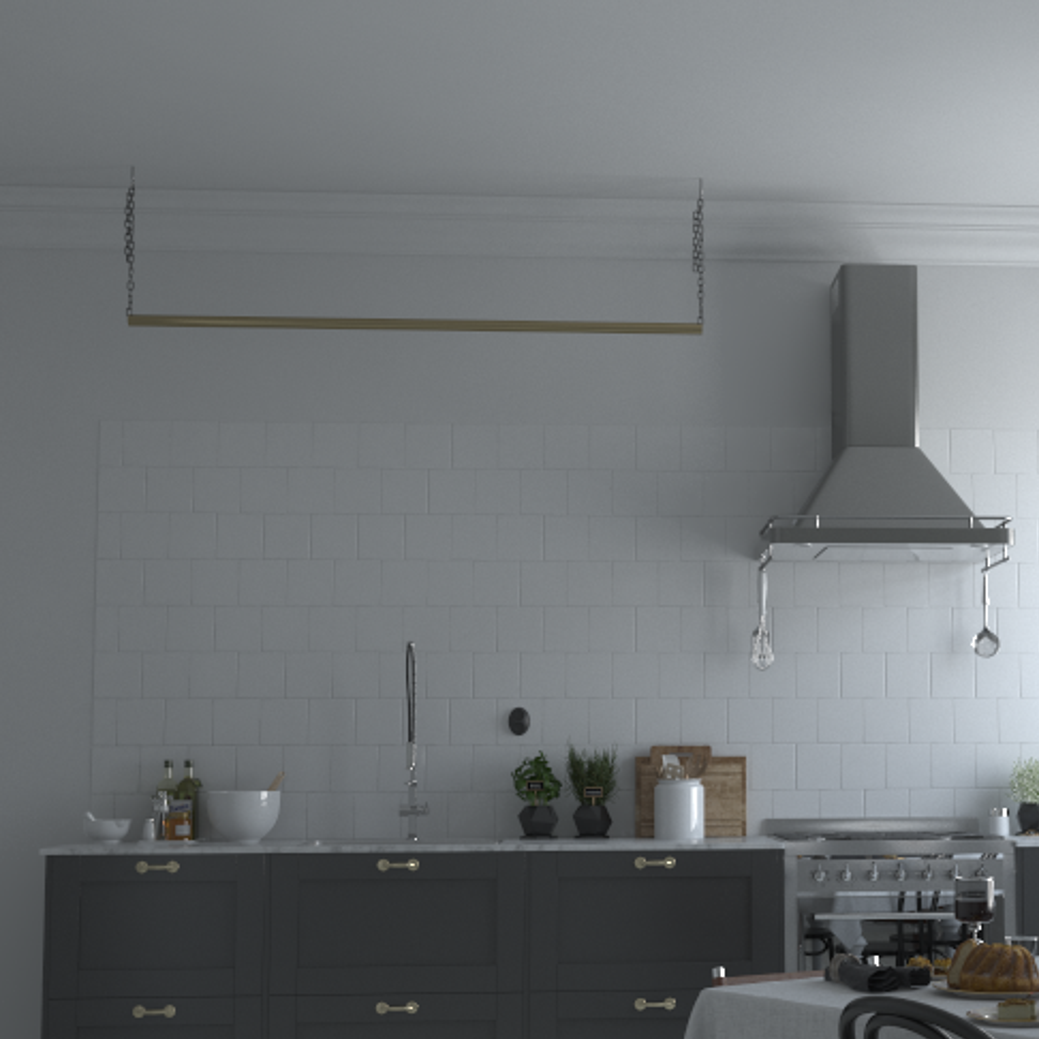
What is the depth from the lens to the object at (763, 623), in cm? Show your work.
Opposite edges: (765, 563), (764, 669)
Actual size across the line of sight ≈ 38.4 cm
Apparent size = √((765 − 764)² + (669 − 563)²) = 106 px
Focal length ≈ 1900 px
Depth = focal length × actual size ÷ apparent size = 1900 × 38.4 ÷ 106 = 688.3 cm
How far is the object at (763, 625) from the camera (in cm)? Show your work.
Opposite edges: (766, 568), (755, 669)
Actual size across the line of sight ≈ 36.6 cm
Apparent size = √((766 − 755)² + (669 − 568)²) = 102 px
Depth = focal length × actual size ÷ apparent size = 1900 × 36.6 ÷ 102 = 681.8 cm
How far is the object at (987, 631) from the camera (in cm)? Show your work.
Opposite edges: (987, 561), (986, 658)
Actual size across the line of sight ≈ 35.2 cm
Apparent size = √((987 − 986)² + (658 − 561)²) = 97 px
Depth = focal length × actual size ÷ apparent size = 1900 × 35.2 ÷ 97 = 689.5 cm
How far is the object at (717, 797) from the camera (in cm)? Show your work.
Opposite edges: (636, 797), (746, 797)
Actual size across the line of sight ≈ 39.2 cm
Apparent size = 746 − 636 = 110 px
Depth = focal length × actual size ÷ apparent size = 1900 × 39.2 ÷ 110 = 677.1 cm
